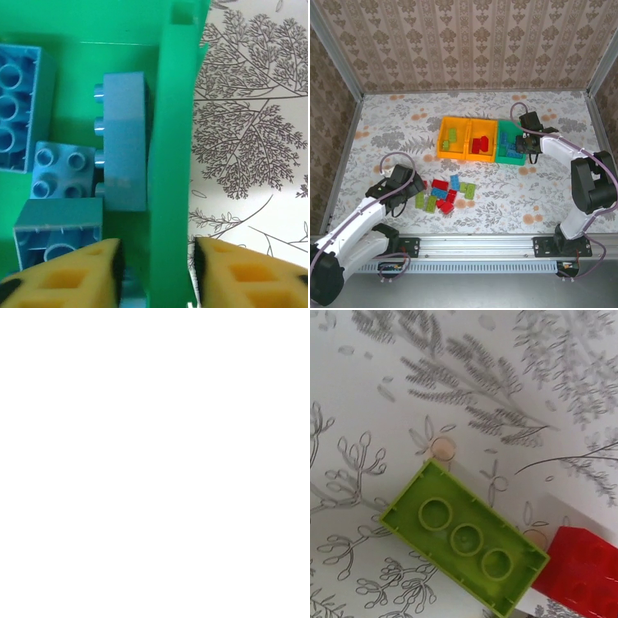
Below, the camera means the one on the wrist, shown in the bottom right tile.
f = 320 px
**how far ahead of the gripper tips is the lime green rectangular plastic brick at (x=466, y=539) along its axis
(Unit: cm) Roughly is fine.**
Approximately 4 cm.

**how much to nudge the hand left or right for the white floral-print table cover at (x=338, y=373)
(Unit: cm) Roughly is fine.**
5 cm to the left.

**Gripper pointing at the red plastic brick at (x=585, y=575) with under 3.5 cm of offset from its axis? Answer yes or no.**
no

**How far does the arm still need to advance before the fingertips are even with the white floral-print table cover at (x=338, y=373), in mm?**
Looks like 72 mm.

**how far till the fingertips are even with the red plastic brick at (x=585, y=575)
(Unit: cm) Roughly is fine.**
Estimated 3 cm.

